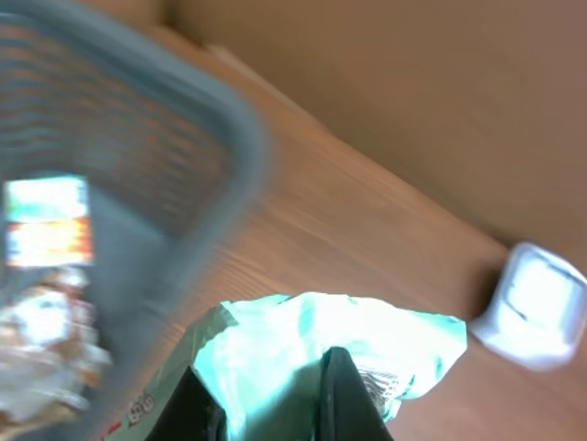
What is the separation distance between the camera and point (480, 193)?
0.672 m

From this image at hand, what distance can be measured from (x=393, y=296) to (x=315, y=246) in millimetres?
126

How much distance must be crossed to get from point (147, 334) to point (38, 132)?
32.7 cm

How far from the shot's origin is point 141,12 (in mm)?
714

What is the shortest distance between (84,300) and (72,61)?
0.252 m

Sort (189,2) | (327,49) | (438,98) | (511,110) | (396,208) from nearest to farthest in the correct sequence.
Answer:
(511,110), (438,98), (327,49), (396,208), (189,2)

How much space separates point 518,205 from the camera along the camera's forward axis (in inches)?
25.56

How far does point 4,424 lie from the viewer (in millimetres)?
393

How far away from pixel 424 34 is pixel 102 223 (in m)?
0.450

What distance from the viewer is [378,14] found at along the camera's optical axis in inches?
21.95

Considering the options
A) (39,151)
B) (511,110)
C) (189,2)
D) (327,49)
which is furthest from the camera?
(189,2)

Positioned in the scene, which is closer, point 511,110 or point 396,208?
point 511,110

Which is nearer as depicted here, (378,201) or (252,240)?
(252,240)

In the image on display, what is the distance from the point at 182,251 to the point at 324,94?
0.497 meters

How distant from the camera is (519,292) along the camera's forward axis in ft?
1.915

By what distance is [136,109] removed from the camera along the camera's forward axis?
371mm

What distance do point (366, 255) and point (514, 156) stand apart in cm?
22.7

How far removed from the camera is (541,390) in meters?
0.620

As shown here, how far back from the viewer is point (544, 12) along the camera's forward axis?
1.514 feet

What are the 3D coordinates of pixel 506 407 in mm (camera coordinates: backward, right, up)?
(-595, 271, -240)

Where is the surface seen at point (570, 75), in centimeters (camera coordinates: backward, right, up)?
(-49.2, 28.8, 15.2)

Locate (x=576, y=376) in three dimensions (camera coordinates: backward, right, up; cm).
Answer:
(-64.5, 38.5, -21.4)

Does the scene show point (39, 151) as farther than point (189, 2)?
No
